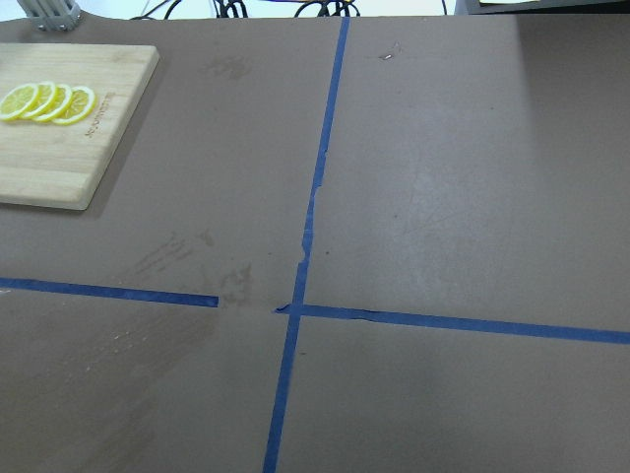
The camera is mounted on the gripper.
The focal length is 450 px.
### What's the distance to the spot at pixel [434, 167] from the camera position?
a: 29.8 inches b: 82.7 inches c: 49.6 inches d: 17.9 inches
d

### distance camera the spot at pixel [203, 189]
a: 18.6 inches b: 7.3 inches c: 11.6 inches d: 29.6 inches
a

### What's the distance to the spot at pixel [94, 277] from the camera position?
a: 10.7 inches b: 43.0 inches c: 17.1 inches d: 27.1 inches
c

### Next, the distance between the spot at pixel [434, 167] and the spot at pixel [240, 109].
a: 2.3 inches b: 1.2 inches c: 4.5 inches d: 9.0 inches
d

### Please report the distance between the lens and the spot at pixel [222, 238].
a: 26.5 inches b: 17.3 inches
b

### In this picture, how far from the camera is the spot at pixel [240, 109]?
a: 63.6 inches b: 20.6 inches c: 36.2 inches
b

